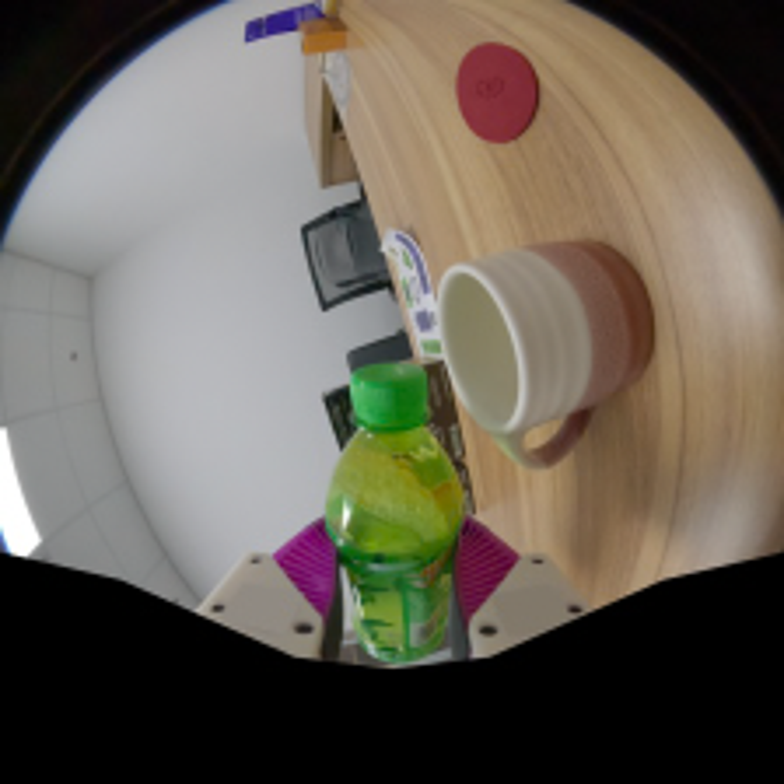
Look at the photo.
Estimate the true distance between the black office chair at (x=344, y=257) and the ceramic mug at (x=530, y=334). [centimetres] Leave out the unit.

111

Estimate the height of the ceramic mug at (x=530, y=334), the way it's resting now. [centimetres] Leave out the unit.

8

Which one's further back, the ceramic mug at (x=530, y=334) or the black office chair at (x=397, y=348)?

black office chair

